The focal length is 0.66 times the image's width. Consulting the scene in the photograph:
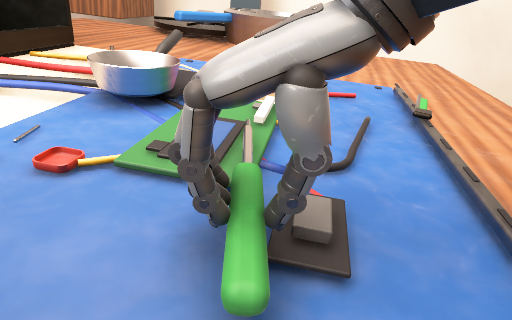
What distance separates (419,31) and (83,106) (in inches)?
18.49

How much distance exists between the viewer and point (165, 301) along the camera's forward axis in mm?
209

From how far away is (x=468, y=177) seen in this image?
14.75 inches

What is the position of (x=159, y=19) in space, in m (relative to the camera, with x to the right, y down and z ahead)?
(-0.454, -0.660, 1.617)

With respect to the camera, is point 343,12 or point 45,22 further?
point 45,22

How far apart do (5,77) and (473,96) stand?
1.119m

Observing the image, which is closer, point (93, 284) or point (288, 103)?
point (288, 103)

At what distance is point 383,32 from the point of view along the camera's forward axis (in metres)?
0.169

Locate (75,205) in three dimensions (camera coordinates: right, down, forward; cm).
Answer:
(-15.0, 3.8, 28.6)

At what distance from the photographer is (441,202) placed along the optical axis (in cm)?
35.3

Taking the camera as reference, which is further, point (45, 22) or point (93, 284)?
point (45, 22)

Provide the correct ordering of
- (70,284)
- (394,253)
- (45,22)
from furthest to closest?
1. (45,22)
2. (394,253)
3. (70,284)

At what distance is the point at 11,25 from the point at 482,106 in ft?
4.382

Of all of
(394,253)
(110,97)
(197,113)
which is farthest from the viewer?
(110,97)

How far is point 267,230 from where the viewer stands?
0.282m

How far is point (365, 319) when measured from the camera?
0.212 metres

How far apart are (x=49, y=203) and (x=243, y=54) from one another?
0.707ft

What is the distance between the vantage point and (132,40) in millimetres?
1245

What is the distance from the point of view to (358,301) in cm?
22.4

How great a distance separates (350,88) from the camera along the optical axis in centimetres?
78.7

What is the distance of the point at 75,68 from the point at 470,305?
2.571 feet

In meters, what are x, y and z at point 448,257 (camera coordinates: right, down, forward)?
(0.154, 0.078, 0.274)

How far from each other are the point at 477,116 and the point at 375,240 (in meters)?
0.654
